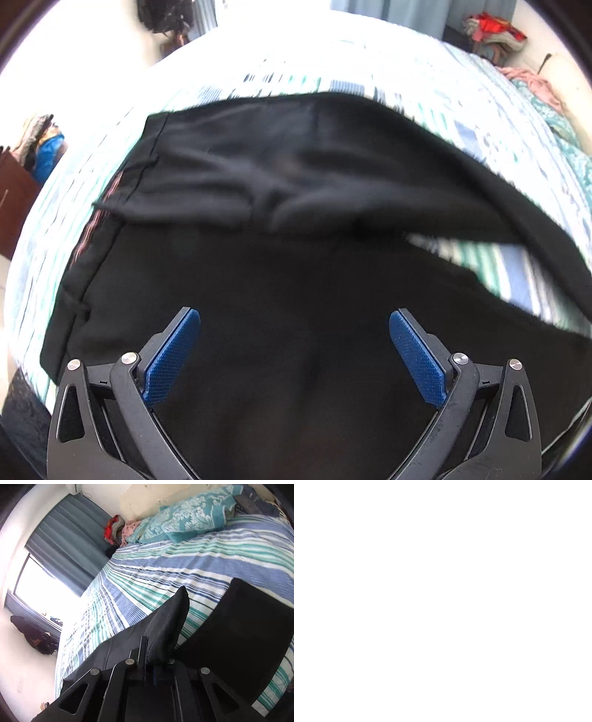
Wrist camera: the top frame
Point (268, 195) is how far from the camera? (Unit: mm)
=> Close to 155 millimetres.
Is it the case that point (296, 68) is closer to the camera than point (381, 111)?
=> No
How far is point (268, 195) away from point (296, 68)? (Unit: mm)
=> 306 millimetres
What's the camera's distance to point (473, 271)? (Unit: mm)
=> Estimated at 149 millimetres.
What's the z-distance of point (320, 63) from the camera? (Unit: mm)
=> Somewhere near 318 millimetres.
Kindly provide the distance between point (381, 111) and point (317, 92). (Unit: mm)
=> I get 98 millimetres.
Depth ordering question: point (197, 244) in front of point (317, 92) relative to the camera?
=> Yes
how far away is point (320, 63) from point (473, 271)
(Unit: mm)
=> Somewhere around 403 millimetres.
